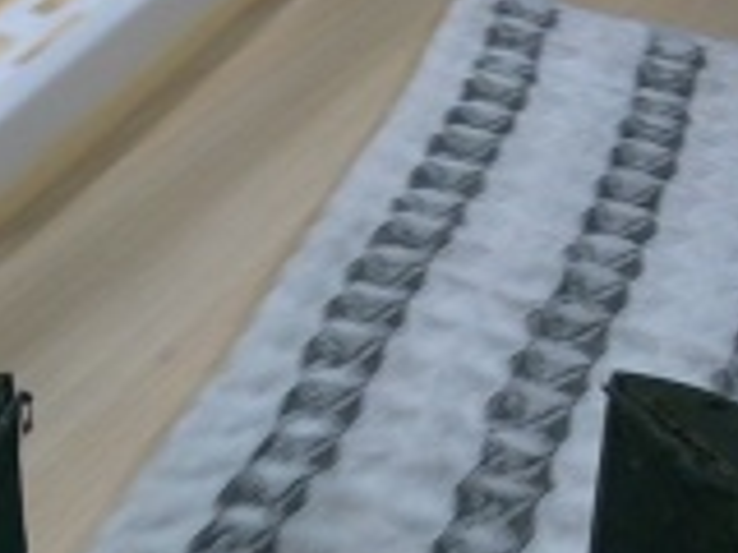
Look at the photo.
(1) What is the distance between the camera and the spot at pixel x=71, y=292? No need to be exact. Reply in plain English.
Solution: The spot at pixel x=71, y=292 lies at roughly 18 cm from the camera.
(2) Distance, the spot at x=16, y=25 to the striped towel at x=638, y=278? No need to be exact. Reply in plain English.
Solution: In the real scene, the spot at x=16, y=25 and the striped towel at x=638, y=278 are separated by 14 cm, point to point.
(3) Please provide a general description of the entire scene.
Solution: A pale cloth with dark, patterned stripes lies across a light brown, wood-grained surface. Part of a white object with yellowish markings is visible in the upper left corner. Dark gripper fingers appear at the lower left and lower right edges of the view.
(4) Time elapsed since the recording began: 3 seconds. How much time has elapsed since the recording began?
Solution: A total of 3 seconds has elapsed since the recording began.
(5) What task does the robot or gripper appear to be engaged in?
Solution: Possibly handling or folding a cloth.
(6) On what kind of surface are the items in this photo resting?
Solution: The items are resting on a light brown surface with a wood-grain appearance.
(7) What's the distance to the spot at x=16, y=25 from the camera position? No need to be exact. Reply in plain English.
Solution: Along the camera's viewing axis, the spot at x=16, y=25 is 21 cm out.
